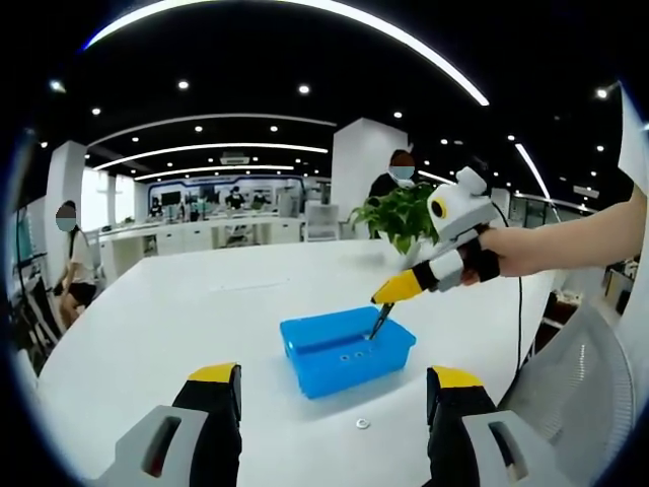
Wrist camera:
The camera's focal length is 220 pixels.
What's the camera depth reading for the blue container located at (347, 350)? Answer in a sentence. From the lens, the blue container located at (347, 350) is about 322 millimetres away.
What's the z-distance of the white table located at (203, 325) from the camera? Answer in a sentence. The camera's distance to the white table located at (203, 325) comes out to 352 millimetres.
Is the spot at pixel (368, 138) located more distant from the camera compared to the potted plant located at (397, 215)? Yes.
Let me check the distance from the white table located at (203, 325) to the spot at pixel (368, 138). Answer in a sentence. The real-world distance between the white table located at (203, 325) and the spot at pixel (368, 138) is approximately 3479 millimetres.
